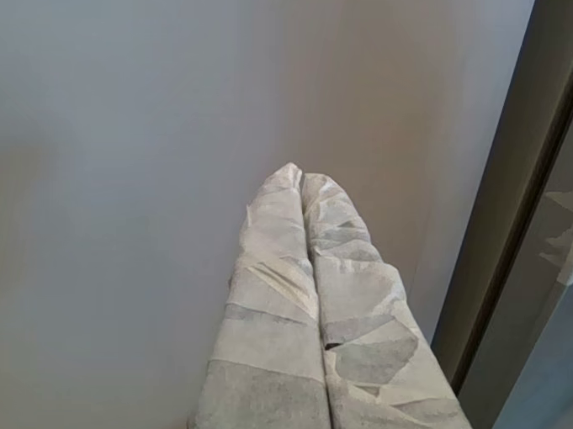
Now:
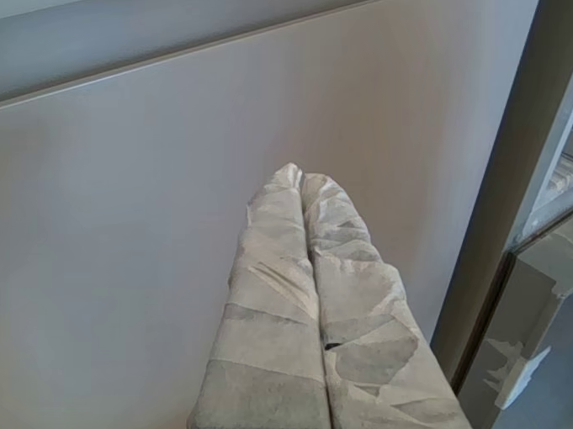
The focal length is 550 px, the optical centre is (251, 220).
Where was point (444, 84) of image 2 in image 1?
out of view
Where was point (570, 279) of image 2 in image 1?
out of view
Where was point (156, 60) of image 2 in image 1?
out of view
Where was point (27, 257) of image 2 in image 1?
out of view
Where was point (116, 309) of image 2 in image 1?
out of view
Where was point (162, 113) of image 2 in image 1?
out of view
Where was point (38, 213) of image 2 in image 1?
out of view
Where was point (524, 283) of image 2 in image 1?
out of view
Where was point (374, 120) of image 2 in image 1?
out of view
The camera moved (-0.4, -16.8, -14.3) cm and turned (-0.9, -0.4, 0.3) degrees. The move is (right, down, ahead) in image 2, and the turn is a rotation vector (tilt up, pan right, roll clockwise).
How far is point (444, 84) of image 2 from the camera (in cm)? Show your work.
In image 1: out of view, so can't triangulate
Depth by eye ~ 37.1 cm
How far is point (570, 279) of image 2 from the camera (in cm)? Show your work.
In image 1: out of view, so can't triangulate
Depth by eye ~ 52.2 cm
